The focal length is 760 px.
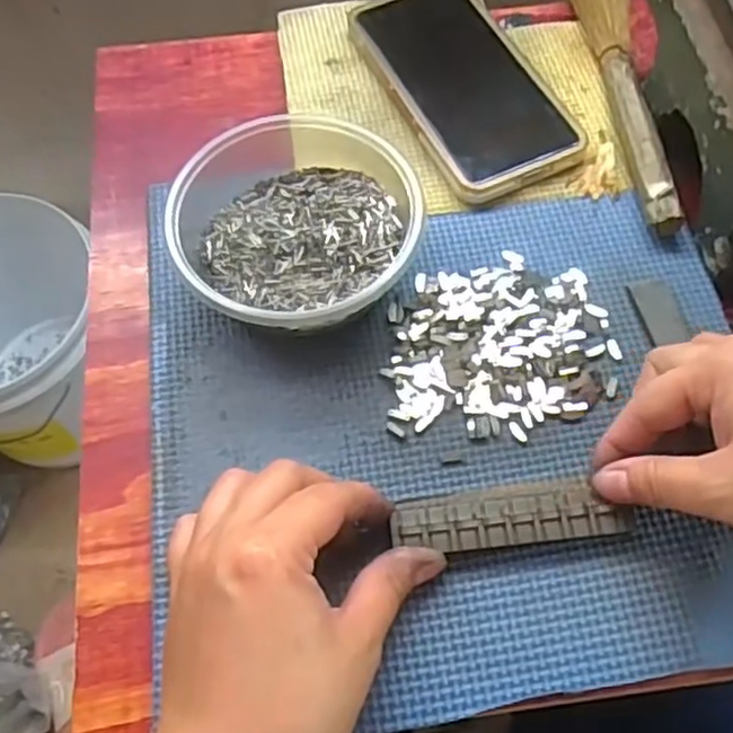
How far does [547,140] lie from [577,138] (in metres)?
0.016

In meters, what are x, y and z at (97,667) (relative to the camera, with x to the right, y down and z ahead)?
(-0.108, 0.121, 0.307)

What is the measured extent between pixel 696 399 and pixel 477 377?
98 mm

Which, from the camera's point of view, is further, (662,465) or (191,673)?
(662,465)

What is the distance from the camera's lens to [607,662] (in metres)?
0.295

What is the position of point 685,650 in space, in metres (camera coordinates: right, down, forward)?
(0.125, 0.111, 0.298)

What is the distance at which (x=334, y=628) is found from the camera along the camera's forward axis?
25.6cm

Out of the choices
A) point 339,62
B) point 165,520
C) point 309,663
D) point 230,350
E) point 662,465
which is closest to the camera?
point 309,663

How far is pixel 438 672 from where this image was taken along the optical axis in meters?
0.293

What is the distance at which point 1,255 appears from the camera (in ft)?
3.406

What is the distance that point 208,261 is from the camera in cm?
35.8

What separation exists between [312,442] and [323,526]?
7.2 centimetres

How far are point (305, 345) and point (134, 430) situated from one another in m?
0.088

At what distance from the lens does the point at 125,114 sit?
44.6 cm

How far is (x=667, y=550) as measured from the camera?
0.313 meters

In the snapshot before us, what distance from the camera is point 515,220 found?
15.55 inches

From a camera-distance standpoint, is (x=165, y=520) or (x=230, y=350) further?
(x=230, y=350)

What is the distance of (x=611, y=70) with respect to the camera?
42.6 centimetres

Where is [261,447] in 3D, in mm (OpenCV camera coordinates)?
(-47, 36, 338)

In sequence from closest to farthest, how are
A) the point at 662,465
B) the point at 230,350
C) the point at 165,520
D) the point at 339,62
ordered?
1. the point at 662,465
2. the point at 165,520
3. the point at 230,350
4. the point at 339,62

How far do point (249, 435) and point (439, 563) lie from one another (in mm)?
102

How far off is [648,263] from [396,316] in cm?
13.0

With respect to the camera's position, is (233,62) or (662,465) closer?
(662,465)
